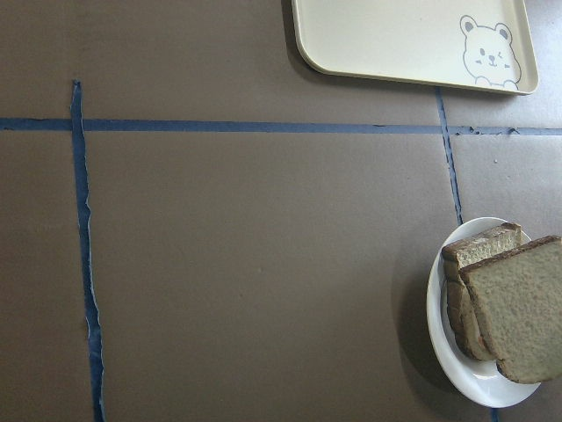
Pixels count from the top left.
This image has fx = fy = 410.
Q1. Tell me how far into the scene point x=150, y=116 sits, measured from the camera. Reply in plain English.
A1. The range from the camera to point x=150, y=116 is 13.9 in.

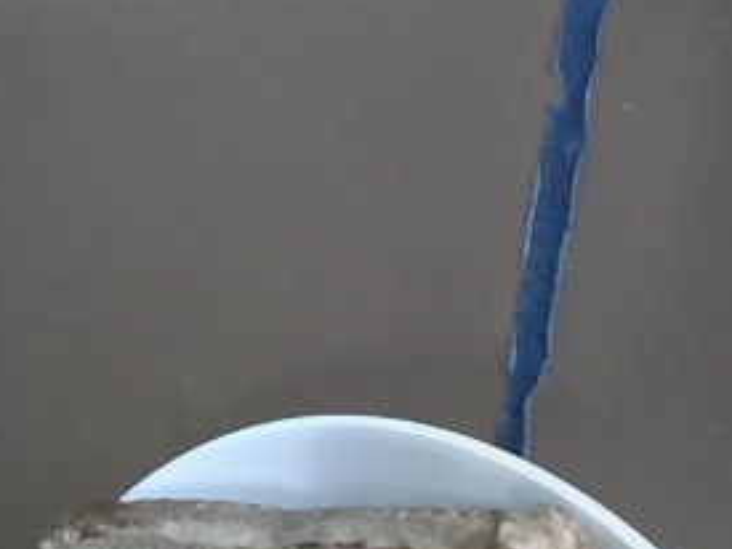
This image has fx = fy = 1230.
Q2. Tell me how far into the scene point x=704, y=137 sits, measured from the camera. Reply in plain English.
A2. The range from the camera to point x=704, y=137 is 8.8 in.

